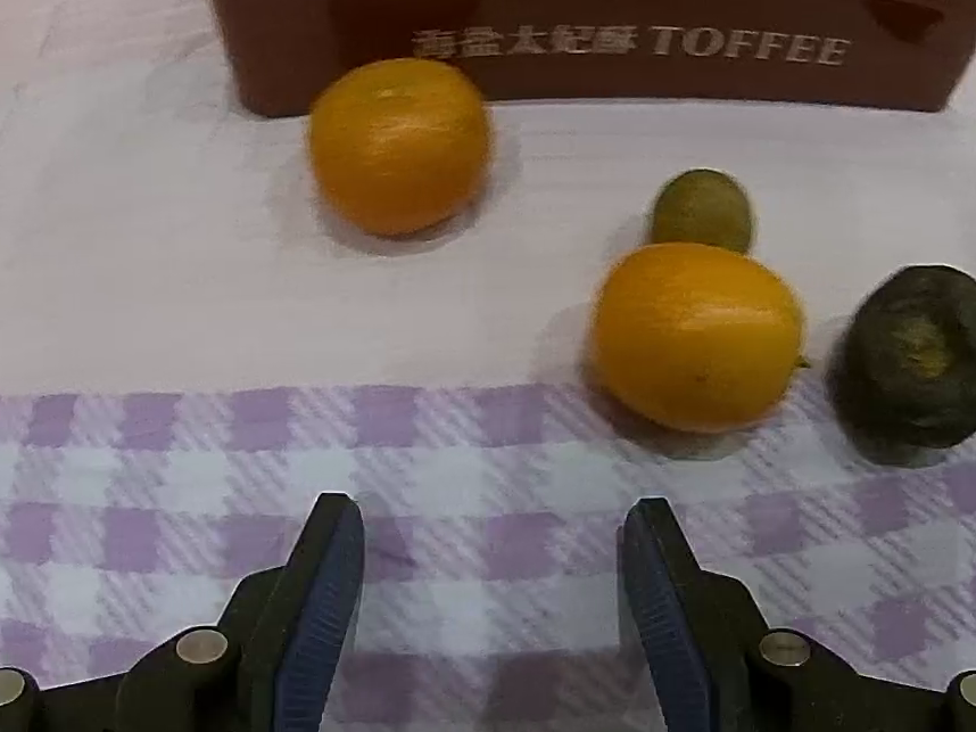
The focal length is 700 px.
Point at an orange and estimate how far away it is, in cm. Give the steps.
Position in the image: (400, 132)
Opposite edges: (315, 178), (486, 109)
Apparent size = √((486 - 315)² + (178 - 109)²) = 184 px
True size ≈ 3.9 cm
Distance from the camera = focal length · true size / apparent size = 700 · 3.9 / 184 = 14.8 cm
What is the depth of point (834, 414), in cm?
13.5
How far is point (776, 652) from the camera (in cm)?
7.3
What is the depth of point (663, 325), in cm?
11.5
